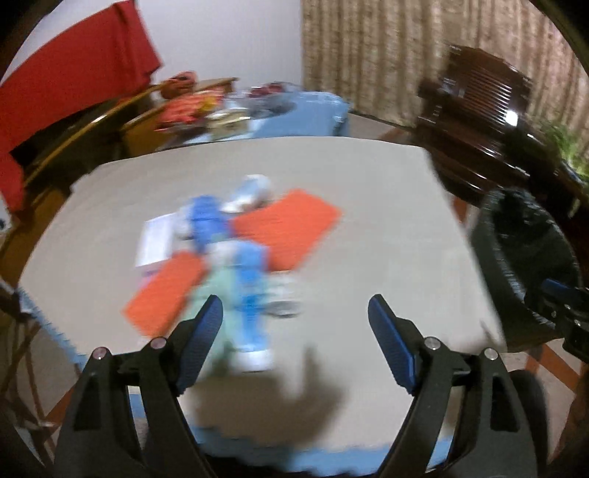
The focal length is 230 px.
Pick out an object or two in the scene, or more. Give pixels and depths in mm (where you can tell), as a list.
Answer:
- red cloth (66,85)
- blue cloth (302,114): 696 mm
- grey table (368,221): 344 mm
- pale bottle (250,191): 332 mm
- white card (157,239): 310 mm

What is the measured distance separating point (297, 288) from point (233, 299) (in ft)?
0.30

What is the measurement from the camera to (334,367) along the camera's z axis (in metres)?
0.21

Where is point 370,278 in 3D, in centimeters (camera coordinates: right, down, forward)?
(9.6, 4.9, 28.0)

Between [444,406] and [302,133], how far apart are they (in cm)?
64.1

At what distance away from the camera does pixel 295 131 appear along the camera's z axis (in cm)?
59.3

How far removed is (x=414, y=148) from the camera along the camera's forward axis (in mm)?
508

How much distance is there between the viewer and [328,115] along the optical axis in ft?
2.22

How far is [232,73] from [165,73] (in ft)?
2.10

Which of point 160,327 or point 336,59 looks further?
point 336,59

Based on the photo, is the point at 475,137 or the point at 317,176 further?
the point at 475,137

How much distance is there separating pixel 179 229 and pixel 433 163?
1.38 metres

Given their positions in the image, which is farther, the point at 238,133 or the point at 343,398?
the point at 238,133

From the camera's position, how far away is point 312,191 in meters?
0.40

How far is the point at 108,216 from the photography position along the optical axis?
1.403ft

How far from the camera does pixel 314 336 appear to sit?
0.24 m

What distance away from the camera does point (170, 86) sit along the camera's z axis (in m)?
0.98

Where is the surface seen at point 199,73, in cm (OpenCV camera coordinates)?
(-78.6, -136.9, 134.3)
